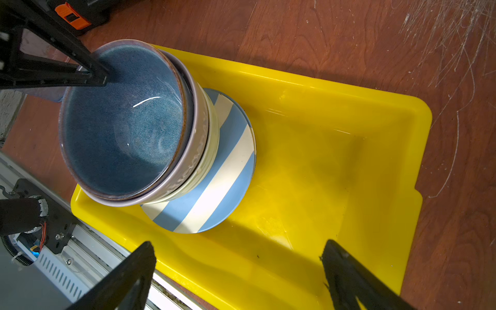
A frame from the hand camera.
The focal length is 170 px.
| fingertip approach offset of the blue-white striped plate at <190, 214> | 12.2 centimetres |
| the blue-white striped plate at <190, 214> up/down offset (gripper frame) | Down 9.9 centimetres |
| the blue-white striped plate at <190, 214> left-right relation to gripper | Left |
